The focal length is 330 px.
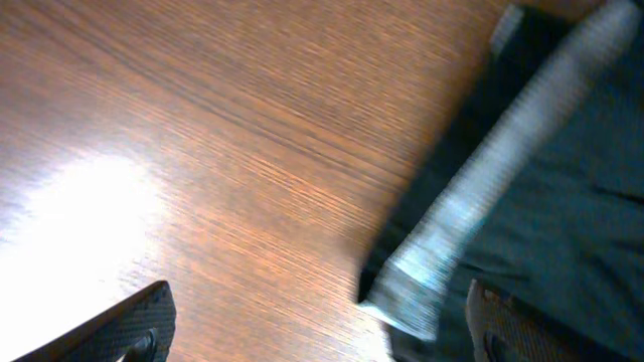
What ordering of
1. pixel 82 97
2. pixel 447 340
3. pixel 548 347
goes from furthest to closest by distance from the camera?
1. pixel 447 340
2. pixel 82 97
3. pixel 548 347

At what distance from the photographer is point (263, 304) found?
0.231m

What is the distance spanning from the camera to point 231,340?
0.241 m

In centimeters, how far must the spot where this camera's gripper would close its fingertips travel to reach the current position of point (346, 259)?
12.5

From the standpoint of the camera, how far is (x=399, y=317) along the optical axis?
0.738 feet

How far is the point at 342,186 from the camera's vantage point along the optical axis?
205mm

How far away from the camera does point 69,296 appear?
0.242m

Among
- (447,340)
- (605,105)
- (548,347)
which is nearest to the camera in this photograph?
(548,347)

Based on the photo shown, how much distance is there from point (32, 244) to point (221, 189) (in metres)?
0.151

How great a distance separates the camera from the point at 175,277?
23.1 cm

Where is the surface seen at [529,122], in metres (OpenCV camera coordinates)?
(0.119, -0.034, 0.186)

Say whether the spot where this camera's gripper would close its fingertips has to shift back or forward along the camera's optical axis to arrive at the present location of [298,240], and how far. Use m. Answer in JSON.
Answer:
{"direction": "forward", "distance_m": 0.122}

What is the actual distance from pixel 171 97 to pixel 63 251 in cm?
14.3

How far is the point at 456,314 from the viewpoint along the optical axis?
221mm

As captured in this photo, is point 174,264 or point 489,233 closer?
point 489,233

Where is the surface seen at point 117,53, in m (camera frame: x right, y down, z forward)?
(-0.125, -0.077, 0.195)

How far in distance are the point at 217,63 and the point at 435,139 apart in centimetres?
13.6

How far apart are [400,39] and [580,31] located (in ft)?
0.311

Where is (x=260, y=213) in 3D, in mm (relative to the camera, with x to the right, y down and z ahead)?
(-41, 21, 214)

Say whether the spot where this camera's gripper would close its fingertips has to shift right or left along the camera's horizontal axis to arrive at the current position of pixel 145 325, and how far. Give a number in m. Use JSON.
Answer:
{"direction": "left", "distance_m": 0.043}

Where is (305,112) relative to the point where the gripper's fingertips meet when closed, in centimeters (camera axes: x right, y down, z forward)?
(-1.0, -7.5, 10.0)

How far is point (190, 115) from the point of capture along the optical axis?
201 millimetres

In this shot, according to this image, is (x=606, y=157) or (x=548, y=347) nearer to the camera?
(x=548, y=347)

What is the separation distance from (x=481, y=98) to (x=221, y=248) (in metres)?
0.189

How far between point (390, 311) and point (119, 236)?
0.642 feet

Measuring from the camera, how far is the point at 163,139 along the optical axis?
0.206m
